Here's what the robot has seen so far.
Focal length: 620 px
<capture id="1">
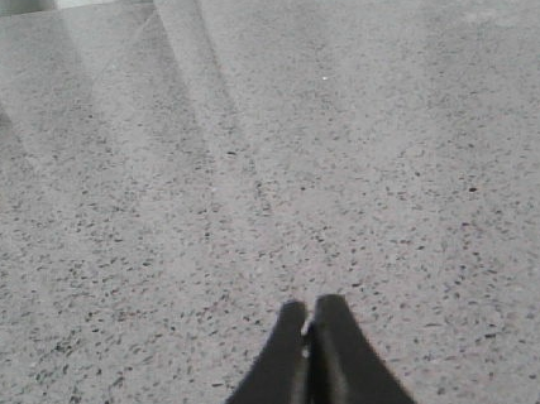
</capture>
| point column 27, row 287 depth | 25.9 cm |
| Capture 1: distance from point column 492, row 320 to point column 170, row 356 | 10.5 cm |
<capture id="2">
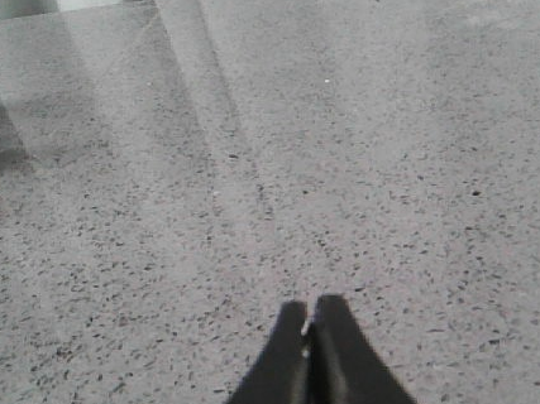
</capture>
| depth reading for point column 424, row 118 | 32.0 cm |
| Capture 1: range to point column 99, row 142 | 36.4 cm |
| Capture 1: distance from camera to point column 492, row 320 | 19.5 cm |
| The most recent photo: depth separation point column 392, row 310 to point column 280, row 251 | 3.9 cm |
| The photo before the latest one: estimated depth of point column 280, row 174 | 29.5 cm |
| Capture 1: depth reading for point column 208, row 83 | 41.1 cm |
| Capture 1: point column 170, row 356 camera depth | 21.1 cm |
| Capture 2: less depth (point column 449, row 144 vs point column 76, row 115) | point column 449, row 144 |
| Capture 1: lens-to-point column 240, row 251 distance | 25.1 cm |
